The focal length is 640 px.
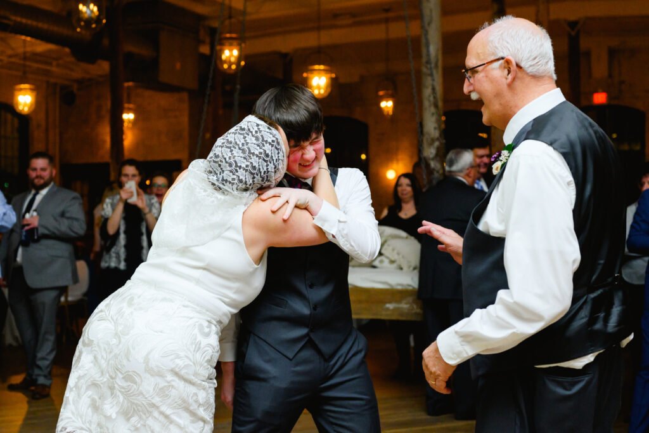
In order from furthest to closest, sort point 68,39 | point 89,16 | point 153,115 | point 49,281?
point 153,115 → point 68,39 → point 89,16 → point 49,281

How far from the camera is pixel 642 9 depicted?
9.36 m

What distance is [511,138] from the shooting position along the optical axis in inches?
64.0

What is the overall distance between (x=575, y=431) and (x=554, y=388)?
113 millimetres

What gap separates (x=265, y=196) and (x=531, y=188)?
2.21 feet

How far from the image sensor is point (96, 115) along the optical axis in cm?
1478

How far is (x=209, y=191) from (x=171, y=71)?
30.2 feet

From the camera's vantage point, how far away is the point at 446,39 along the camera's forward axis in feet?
36.9

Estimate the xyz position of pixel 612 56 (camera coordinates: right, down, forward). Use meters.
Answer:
(5.06, -2.80, 11.25)

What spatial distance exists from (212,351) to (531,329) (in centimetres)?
81

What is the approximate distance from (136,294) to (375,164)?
11.9m

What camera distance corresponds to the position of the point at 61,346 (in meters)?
6.91

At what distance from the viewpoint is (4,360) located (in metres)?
6.26

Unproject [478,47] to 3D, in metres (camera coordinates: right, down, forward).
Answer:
(0.39, -0.43, 1.61)

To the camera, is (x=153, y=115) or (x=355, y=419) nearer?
(x=355, y=419)

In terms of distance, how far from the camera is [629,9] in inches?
370

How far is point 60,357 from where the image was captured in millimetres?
6258

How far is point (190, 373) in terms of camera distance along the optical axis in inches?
64.5

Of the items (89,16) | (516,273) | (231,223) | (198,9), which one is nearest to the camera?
(516,273)

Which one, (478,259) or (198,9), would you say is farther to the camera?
(198,9)

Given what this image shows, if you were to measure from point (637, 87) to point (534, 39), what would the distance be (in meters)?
10.9

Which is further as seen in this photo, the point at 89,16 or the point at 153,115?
the point at 153,115

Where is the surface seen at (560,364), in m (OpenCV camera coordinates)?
(0.55, 0.35, 1.50)
